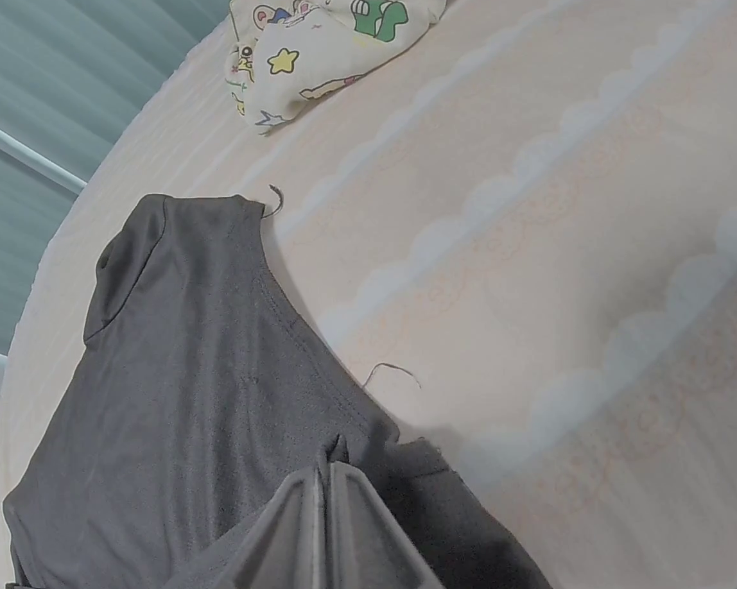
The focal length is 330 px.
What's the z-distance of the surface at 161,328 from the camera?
Around 0.206 m
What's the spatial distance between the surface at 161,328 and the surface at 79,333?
Around 0.260 m
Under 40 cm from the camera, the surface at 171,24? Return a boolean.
False
